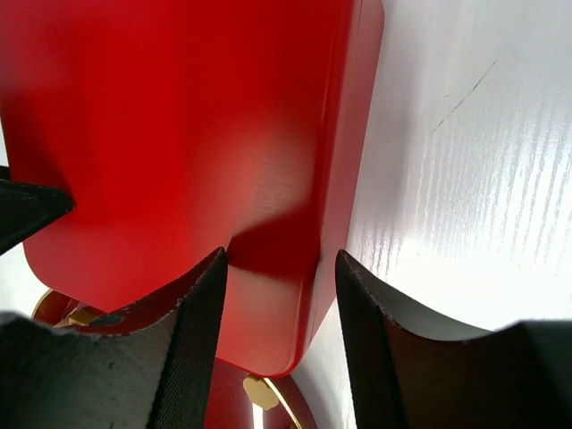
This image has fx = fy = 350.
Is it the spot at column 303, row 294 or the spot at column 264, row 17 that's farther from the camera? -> The spot at column 303, row 294.
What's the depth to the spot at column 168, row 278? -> 168 mm.
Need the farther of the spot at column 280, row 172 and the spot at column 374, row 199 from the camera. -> The spot at column 374, row 199.
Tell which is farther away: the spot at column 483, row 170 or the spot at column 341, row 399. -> The spot at column 341, row 399.
